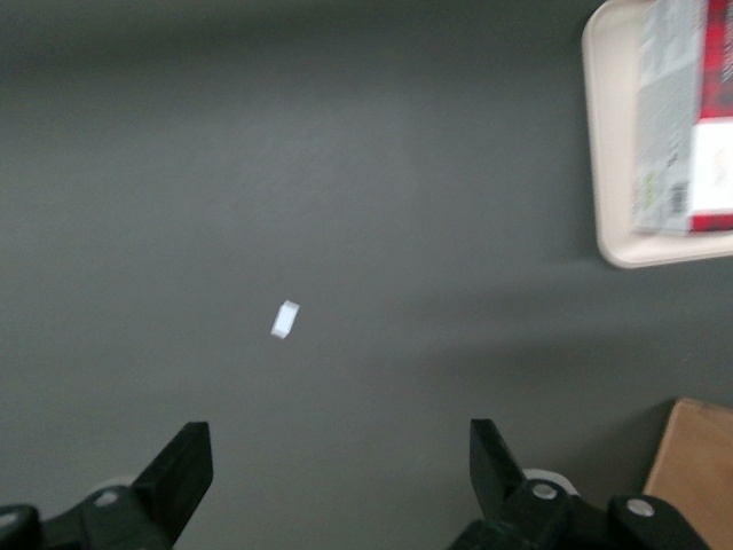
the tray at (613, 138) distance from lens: 456 millimetres
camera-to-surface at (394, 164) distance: 481 millimetres
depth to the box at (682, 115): 382 millimetres
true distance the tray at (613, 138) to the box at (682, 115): 77 millimetres
